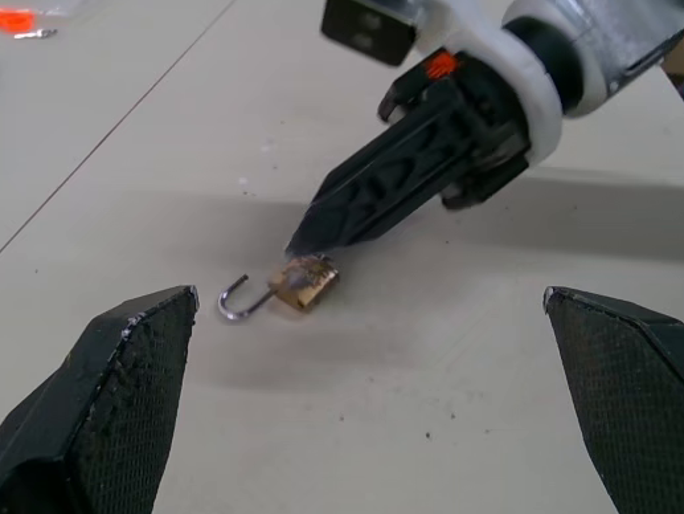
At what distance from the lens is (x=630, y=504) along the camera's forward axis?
0.250 feet

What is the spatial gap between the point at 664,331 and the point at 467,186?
14.0cm

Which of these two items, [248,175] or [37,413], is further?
[248,175]

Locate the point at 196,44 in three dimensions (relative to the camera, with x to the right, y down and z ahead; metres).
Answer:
(-0.120, -0.176, 0.429)

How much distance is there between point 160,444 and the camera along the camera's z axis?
0.260ft

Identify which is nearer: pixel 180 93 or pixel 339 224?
pixel 339 224

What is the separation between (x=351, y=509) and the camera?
162 millimetres

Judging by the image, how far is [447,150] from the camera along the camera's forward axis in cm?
18.9

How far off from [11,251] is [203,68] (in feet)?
0.702

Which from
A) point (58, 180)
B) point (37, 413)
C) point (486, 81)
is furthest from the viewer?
point (58, 180)

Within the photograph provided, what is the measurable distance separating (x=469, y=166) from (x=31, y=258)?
0.660ft

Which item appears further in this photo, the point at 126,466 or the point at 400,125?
the point at 400,125

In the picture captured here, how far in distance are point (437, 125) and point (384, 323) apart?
0.271 ft

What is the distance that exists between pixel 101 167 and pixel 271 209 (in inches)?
4.28

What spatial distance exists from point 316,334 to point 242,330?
3.0cm

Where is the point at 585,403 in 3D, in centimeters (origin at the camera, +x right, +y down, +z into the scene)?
(4.2, 2.5, 9.0)

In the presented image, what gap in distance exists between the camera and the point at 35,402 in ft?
0.200

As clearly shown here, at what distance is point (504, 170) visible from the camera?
7.97 inches

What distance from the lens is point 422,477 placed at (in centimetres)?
17.1

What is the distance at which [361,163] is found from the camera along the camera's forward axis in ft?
0.617

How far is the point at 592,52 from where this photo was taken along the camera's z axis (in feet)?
0.641

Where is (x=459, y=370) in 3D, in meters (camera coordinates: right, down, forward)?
(0.046, 0.044, 0.203)

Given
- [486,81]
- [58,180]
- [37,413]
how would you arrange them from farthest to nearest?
[58,180]
[486,81]
[37,413]
